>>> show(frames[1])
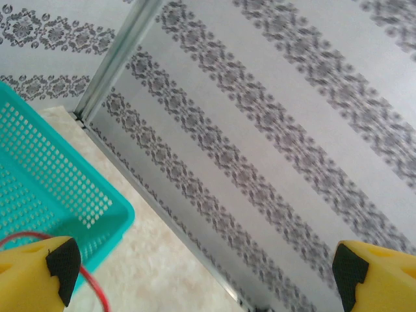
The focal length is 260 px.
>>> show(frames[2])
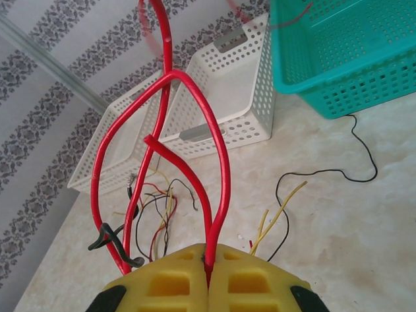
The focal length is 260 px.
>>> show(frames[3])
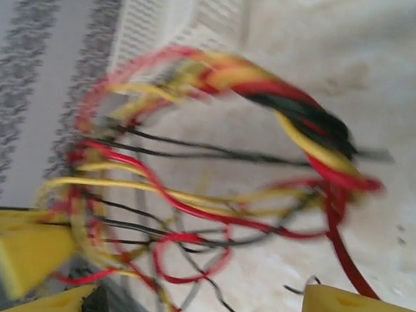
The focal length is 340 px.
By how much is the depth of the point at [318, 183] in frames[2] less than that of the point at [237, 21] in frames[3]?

0.084 m

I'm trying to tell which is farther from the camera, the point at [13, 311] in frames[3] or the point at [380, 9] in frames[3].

The point at [380, 9] in frames[3]

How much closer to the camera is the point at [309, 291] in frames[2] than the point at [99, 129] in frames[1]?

0.657 m

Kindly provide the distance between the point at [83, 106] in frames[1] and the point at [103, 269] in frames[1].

~0.431 m

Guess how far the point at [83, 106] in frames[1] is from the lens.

~0.683 m

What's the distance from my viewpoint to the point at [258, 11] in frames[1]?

~0.480 m

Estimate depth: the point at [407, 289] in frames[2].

~0.226 m

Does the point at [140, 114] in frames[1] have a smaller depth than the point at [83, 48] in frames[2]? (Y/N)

Y

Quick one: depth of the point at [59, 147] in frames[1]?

~0.439 m

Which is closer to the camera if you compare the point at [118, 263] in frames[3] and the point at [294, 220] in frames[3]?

The point at [118, 263] in frames[3]

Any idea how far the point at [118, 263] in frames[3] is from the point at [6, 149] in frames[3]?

~0.576 m

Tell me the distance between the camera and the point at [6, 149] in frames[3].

~0.639 m

